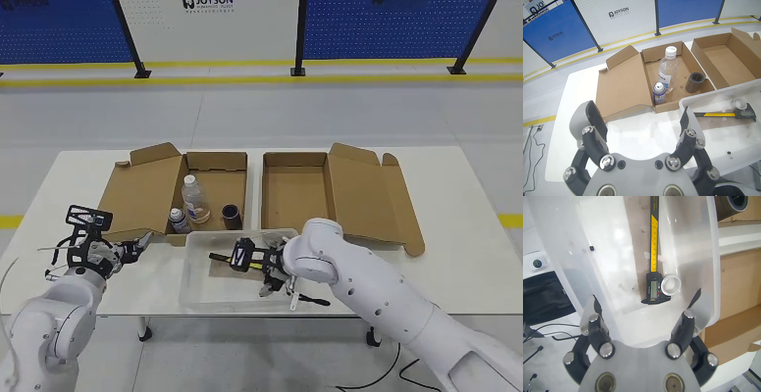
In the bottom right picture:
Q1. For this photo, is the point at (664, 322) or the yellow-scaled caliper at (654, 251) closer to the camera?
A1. Pretty sure it's the yellow-scaled caliper at (654, 251).

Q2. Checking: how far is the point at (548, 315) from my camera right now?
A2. Roughly 591 mm from the viewpoint.

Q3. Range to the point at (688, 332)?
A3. Close to 69 mm.

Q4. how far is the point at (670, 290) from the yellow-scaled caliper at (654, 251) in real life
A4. 97 mm or so.

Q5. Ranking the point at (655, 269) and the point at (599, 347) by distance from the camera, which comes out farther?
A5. The point at (655, 269), I'd say.

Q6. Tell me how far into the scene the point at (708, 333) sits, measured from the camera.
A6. I'd say 243 mm.

